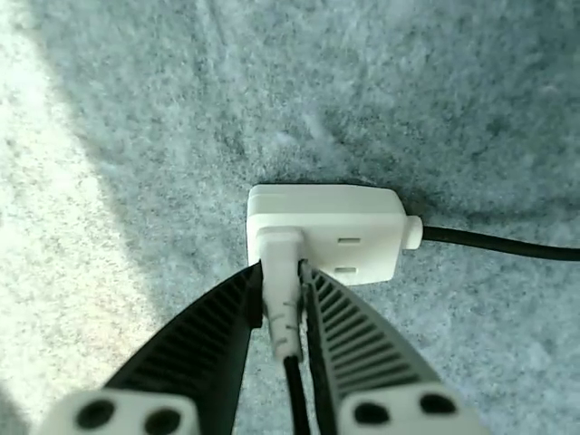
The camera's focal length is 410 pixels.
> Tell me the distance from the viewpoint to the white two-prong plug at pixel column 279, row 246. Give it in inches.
4.9 in
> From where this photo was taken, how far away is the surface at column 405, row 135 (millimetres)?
127 mm
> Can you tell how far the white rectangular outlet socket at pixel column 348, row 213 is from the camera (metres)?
0.125 m
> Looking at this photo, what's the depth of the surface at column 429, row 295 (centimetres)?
15.5 cm
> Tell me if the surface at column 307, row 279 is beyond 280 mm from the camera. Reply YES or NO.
NO
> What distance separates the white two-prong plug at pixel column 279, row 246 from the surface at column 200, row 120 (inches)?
1.8 in
